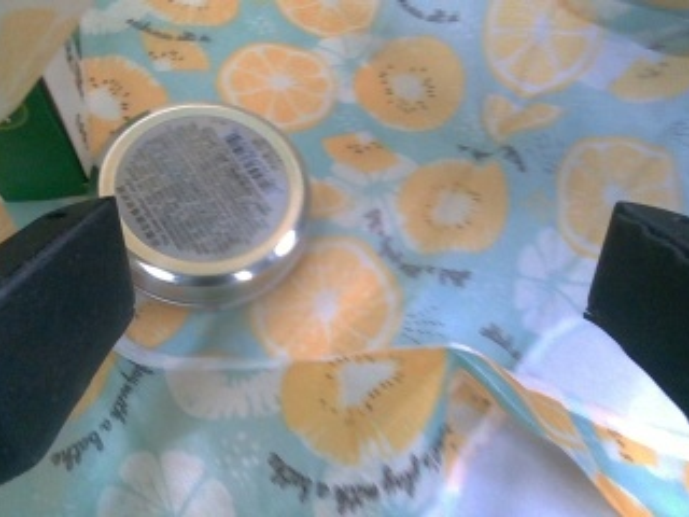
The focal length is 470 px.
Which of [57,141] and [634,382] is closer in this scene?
[57,141]

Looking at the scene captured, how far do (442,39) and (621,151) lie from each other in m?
0.091

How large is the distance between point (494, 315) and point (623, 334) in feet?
0.292

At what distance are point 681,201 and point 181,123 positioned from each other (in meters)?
0.194

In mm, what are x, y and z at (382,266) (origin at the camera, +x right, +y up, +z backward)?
(14, -3, -170)

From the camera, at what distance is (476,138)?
0.200 meters

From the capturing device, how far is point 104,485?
0.404 ft

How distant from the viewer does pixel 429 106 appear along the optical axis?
8.12 inches

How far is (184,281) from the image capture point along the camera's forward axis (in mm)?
140

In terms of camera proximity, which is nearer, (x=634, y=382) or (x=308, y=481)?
(x=308, y=481)

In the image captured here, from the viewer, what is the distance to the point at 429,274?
168 mm

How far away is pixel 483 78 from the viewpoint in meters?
0.206

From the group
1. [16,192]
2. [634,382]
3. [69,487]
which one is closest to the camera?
[69,487]

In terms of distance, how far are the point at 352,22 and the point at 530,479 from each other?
0.678 ft

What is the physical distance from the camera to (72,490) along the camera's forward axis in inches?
4.76

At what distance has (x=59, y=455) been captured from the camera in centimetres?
12.3

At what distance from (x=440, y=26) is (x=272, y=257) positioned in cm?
14.2

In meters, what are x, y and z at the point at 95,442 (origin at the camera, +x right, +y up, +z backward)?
(-0.069, -0.051, -0.127)

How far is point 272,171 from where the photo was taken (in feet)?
0.515

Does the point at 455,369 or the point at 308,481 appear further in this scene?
the point at 455,369

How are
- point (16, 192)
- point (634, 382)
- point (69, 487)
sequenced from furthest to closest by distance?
point (634, 382)
point (16, 192)
point (69, 487)

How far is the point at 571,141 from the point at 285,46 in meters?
0.131

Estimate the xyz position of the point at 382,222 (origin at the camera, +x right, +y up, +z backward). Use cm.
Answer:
(1.4, 1.3, -17.8)
